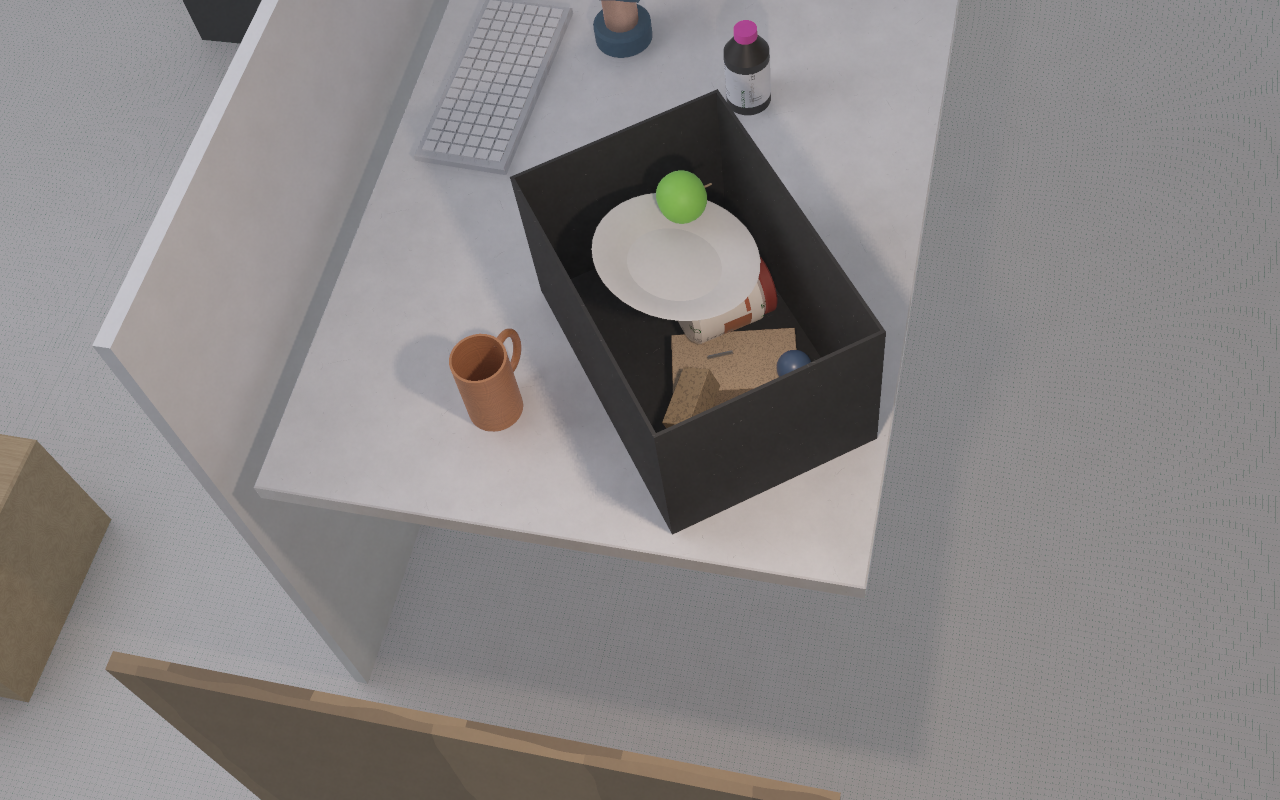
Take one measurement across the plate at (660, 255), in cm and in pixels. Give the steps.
Physical span ≈ 18.7 cm
Endpoints: (592, 246), (759, 270)
Apparent span = √((759 − 592)² + (270 − 246)²) = 169 px
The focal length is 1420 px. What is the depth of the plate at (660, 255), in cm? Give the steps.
Depth = focal length × physical span ÷ apparent span = 1420 × 18.7 ÷ 169 = 157.1 cm
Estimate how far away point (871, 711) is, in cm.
214.3
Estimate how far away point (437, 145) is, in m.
1.90
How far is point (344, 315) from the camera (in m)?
1.79
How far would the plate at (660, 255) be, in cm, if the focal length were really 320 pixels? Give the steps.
Depth = focal length × physical span ÷ apparent span = 320 × 18.7 ÷ 169 = 35.4 cm
